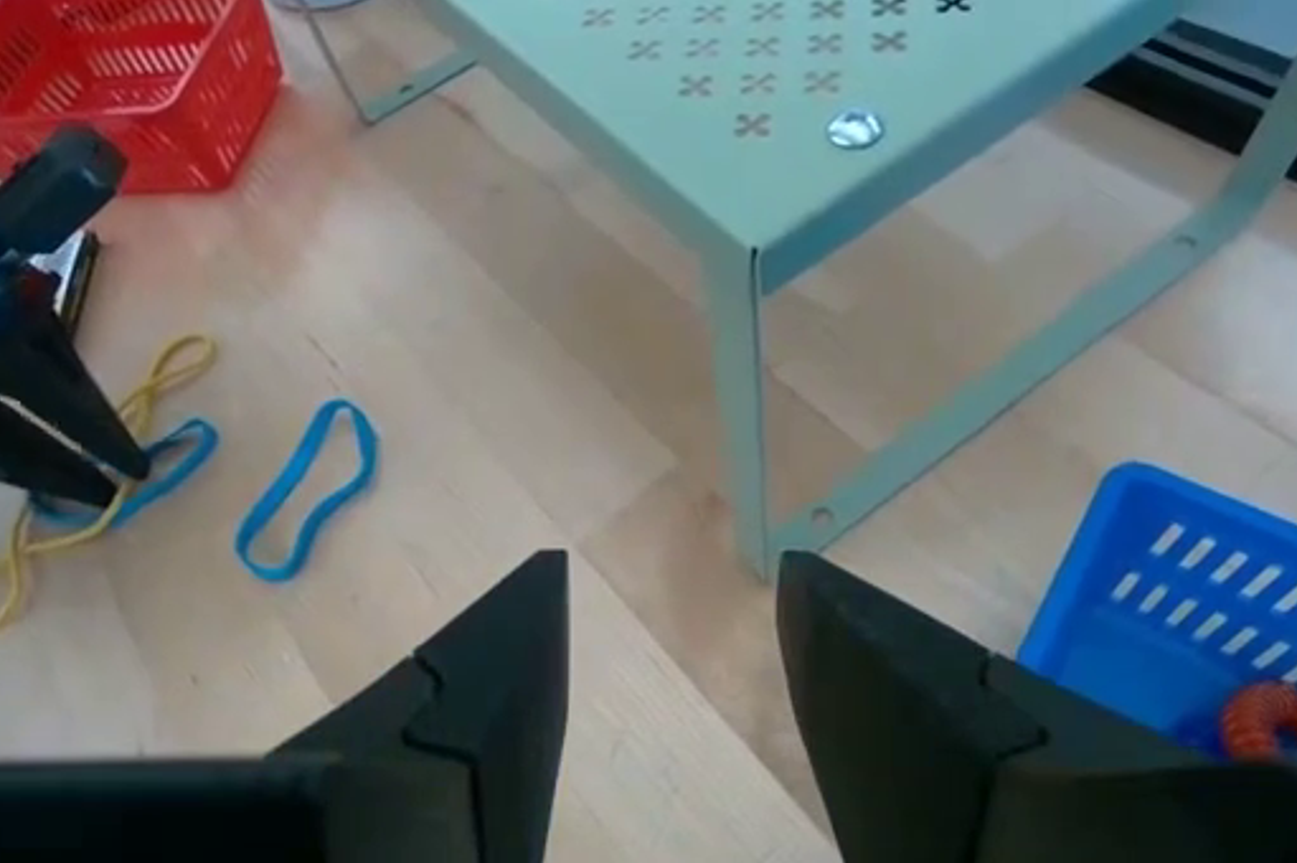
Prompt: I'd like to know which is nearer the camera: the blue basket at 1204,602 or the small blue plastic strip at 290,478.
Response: The blue basket at 1204,602 and the small blue plastic strip at 290,478 differ in depth, and the closer of them is the blue basket.

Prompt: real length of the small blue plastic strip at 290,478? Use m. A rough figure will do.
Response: The real-world length of the small blue plastic strip at 290,478 comes to approximately 0.07 m.

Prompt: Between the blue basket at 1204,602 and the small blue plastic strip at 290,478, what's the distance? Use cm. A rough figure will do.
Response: Taking depth into account, the blue basket at 1204,602 and the small blue plastic strip at 290,478 are 29 cm apart.

